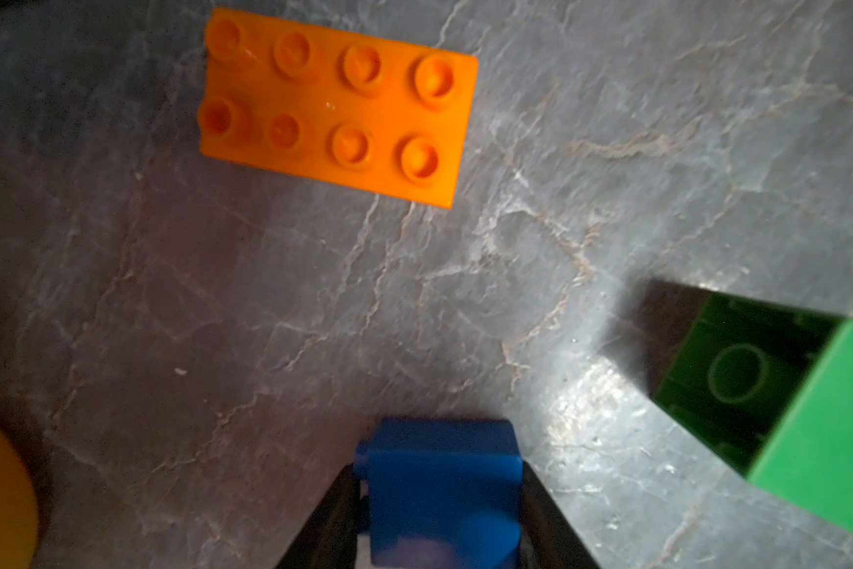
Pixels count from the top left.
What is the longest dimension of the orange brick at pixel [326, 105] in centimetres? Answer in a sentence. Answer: Tip to tip, the orange brick at pixel [326, 105] measures about 6.3 cm.
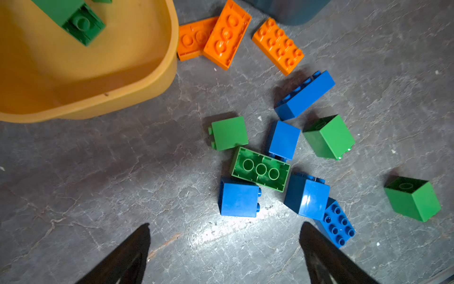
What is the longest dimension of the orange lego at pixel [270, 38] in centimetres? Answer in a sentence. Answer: Tip to tip, the orange lego at pixel [270, 38] measures about 6.2 cm.
